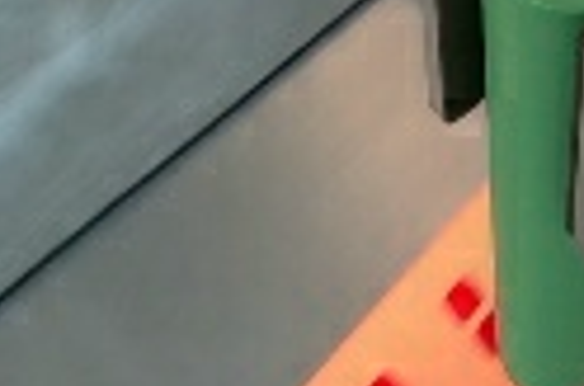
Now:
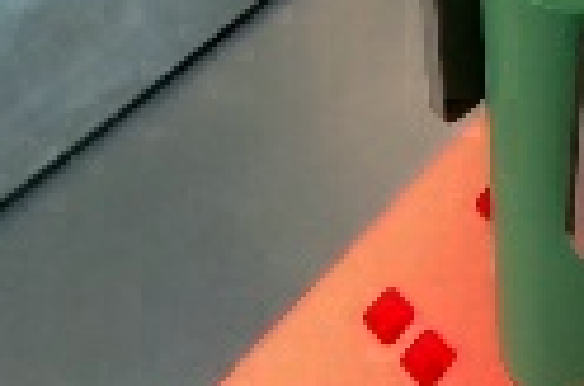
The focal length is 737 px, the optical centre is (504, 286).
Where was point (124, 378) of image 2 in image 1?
[239, 346]
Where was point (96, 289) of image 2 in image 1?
[206, 273]
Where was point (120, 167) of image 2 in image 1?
[214, 171]
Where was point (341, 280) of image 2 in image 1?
[424, 271]
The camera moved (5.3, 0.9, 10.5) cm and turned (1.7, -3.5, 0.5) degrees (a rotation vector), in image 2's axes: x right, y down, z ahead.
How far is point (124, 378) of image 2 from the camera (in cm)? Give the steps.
Match in image 1: (239, 346)
Lens distortion: small, but non-square pixels can throw off triangulation
Estimated depth ≈ 37.0 cm
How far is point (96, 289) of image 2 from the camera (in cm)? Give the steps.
Match in image 1: (206, 273)
Lens distortion: small
Without the rotation = (206, 273) rotated by (-1.7, 3.5, -0.5) degrees = (257, 297)
Shift in x = 257 − 96 = 161 px
Pixels from centre = 257 − 504 = -247 px
Depth = (focal length × move right − pixels from centre × move ahead) / shift = (737 × 5.3 − (-247) × 10.5) / 161 = (3906.1 − (-2593.5)) / 161 = 6499.6 / 161 = 40.4 cm
